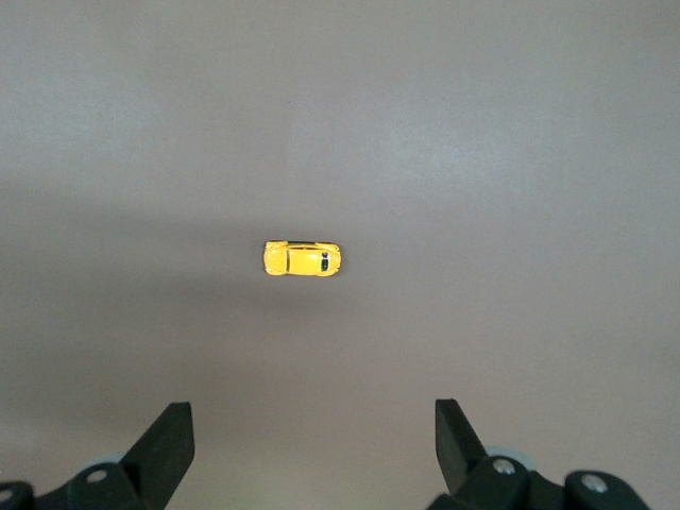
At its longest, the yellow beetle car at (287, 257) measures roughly 10.1 centimetres.
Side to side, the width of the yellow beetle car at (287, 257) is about 4.4 centimetres.
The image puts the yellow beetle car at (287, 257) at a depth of 54.1 centimetres.
